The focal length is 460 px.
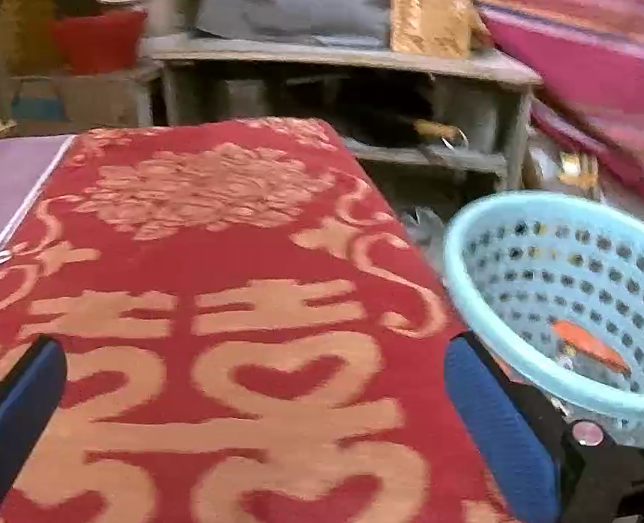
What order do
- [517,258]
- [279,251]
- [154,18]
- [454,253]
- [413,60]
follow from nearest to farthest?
[454,253] < [279,251] < [517,258] < [413,60] < [154,18]

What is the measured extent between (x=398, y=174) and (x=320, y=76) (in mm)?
347

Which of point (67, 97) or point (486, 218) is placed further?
point (67, 97)

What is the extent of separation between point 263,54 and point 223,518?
2.590ft

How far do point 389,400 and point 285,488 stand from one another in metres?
0.069

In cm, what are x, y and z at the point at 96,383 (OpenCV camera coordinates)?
(-11.5, 6.8, 21.7)

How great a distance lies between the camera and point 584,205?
382mm

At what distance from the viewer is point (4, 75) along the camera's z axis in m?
0.749

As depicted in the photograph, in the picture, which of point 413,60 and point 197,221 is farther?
point 413,60

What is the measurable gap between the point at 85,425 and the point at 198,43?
92.2 centimetres

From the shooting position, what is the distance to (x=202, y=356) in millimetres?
243

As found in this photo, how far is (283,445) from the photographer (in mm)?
200

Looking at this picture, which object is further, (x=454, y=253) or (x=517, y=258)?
(x=517, y=258)

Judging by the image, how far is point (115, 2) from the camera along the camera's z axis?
2.956 ft

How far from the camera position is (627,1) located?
2.948 ft

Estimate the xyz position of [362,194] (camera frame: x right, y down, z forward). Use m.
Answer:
(0.037, -0.059, 0.413)

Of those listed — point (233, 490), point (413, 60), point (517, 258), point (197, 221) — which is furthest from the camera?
point (413, 60)

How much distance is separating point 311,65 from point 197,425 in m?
0.922

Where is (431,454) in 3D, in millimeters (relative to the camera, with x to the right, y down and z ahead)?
(52, 89, 196)

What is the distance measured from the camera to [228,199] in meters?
0.403

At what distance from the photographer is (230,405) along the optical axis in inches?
8.54

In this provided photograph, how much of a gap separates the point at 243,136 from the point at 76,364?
37.6 cm

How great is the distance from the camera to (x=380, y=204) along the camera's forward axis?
0.400m
